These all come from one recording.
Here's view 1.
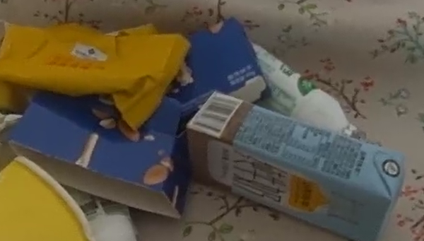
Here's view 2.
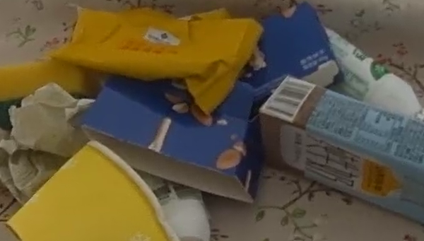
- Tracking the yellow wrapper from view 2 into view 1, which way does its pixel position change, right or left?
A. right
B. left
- B
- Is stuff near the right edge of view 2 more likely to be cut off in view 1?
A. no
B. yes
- A
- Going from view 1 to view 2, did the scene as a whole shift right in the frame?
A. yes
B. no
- A
